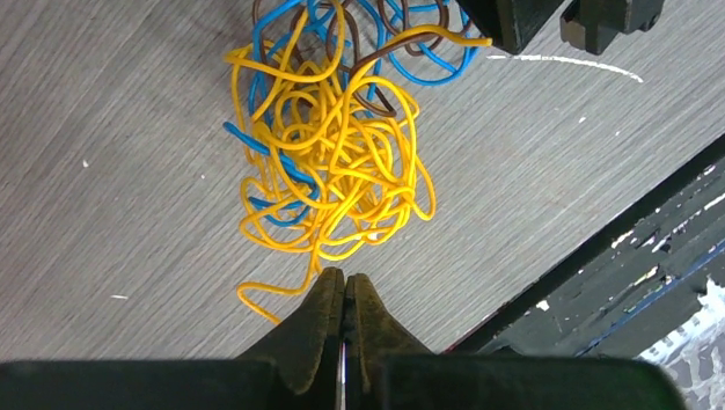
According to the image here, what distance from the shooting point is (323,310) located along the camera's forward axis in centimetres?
10.7

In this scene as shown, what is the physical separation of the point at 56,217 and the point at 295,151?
11.4cm

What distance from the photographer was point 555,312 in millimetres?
303

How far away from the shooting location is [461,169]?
0.777 feet

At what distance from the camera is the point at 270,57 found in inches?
7.16

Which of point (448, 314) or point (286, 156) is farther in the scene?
point (448, 314)

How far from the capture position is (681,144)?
25.8cm

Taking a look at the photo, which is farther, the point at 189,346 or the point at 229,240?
the point at 189,346

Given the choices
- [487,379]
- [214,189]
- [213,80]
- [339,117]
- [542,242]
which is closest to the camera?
[487,379]

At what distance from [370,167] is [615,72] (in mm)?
131

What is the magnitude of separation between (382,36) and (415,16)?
15mm

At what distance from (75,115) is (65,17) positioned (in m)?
0.035

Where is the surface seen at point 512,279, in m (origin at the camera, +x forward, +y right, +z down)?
(0.282, 0.084, 0.042)

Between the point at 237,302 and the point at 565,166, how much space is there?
17.6 cm

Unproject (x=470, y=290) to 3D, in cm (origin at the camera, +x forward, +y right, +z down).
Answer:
(27.9, 6.0, 4.7)

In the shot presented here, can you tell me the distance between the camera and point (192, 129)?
198 millimetres

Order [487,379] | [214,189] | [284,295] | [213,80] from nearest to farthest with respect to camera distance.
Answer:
[487,379]
[213,80]
[214,189]
[284,295]

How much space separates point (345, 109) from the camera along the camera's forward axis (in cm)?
16.2

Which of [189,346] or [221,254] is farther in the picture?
[189,346]

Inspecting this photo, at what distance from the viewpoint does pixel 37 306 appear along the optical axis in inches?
8.81

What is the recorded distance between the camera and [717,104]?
251 mm

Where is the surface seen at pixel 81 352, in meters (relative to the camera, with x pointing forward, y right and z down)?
(0.243, -0.141, 0.074)

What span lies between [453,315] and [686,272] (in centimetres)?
14.9
